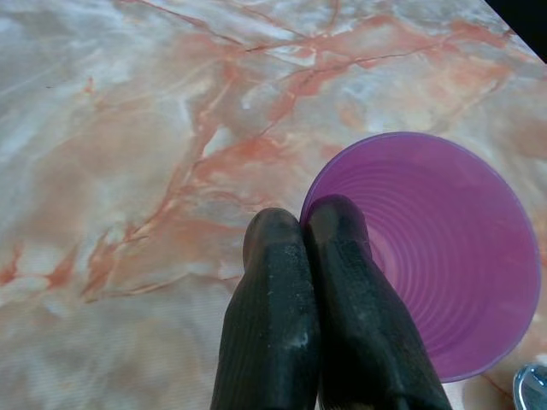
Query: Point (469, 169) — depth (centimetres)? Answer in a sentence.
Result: The distance between the lens and point (469, 169) is 12 cm.
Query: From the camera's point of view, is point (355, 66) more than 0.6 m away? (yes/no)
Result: No.
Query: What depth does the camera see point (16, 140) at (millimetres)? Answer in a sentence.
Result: Measured from the camera, point (16, 140) is 214 mm away.
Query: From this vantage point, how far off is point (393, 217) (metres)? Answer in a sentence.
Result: Relative to the camera, point (393, 217) sits at a depth of 0.15 m.
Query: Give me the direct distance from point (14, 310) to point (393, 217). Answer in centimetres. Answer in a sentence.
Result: The distance separating point (14, 310) and point (393, 217) is roughly 18 cm.
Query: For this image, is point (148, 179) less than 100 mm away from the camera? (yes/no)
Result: No.
